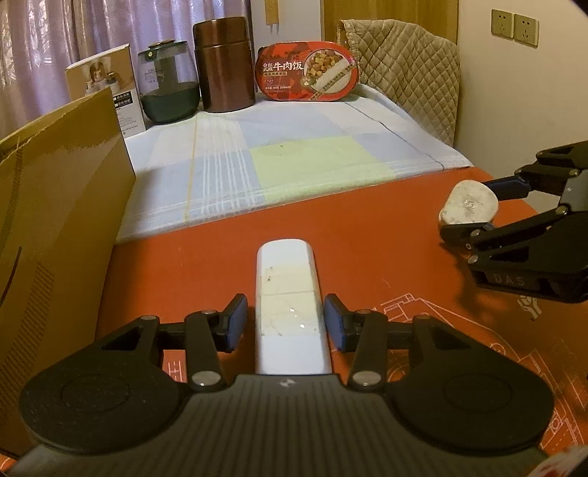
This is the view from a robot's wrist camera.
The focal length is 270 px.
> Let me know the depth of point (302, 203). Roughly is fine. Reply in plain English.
The camera is separated from point (302, 203) by 25 centimetres.
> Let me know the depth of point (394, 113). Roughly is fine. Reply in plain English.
The camera is separated from point (394, 113) by 44 centimetres.
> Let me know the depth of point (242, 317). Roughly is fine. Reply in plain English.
The camera is separated from point (242, 317) by 13 centimetres.
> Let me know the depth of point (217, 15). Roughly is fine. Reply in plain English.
The camera is separated from point (217, 15) by 100 centimetres.
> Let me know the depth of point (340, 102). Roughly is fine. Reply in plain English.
The camera is separated from point (340, 102) by 50 centimetres.
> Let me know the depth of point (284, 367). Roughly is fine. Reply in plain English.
The camera is separated from point (284, 367) by 12 centimetres.
